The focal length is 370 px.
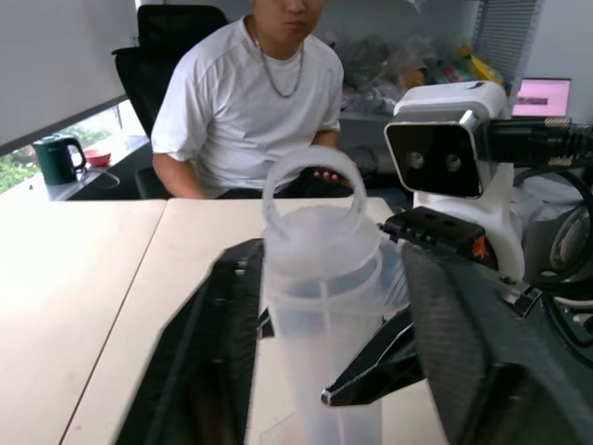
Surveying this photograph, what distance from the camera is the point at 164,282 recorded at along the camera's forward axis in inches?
17.32

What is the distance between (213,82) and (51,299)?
1.962 feet

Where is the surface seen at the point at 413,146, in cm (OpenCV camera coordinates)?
(5.3, -3.4, 16.6)

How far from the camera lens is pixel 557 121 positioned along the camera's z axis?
0.13m

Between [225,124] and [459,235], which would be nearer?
[459,235]

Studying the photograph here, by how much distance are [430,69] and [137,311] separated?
1.51 m

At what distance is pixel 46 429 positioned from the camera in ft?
0.92

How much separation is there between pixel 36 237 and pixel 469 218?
0.55 m

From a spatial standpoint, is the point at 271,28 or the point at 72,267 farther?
the point at 271,28

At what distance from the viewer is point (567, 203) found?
22.9cm

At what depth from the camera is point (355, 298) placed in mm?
111

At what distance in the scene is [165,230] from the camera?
540 millimetres

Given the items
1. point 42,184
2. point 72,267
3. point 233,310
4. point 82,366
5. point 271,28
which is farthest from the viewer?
point 42,184

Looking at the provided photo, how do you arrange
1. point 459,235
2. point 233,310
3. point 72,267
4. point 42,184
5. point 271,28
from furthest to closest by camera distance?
1. point 42,184
2. point 271,28
3. point 72,267
4. point 459,235
5. point 233,310

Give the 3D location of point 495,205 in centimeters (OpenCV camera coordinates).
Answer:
(9.2, -0.8, 16.9)

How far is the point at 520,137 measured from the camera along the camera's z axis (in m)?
0.14

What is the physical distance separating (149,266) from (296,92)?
61.6 centimetres

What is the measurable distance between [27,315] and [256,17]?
0.75 m

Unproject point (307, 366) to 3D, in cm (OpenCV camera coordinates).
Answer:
(0.3, 4.9, 12.5)

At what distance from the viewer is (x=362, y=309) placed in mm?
115

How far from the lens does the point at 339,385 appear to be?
4.19 inches

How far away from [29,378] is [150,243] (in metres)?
0.22

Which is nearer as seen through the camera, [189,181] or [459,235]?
[459,235]
